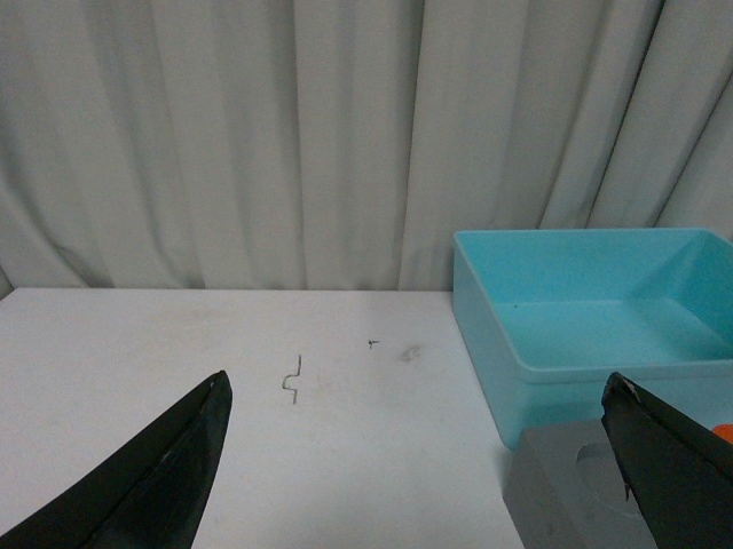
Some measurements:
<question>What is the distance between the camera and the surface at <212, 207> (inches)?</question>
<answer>About 21 inches.</answer>
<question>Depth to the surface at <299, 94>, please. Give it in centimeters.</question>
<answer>About 45 centimeters.</answer>
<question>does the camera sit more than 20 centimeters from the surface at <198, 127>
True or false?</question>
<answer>True.</answer>
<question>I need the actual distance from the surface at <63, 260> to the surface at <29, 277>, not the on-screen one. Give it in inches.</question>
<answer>About 2 inches.</answer>
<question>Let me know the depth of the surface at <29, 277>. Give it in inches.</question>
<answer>About 23 inches.</answer>
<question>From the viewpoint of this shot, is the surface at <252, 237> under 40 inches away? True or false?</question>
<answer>True.</answer>
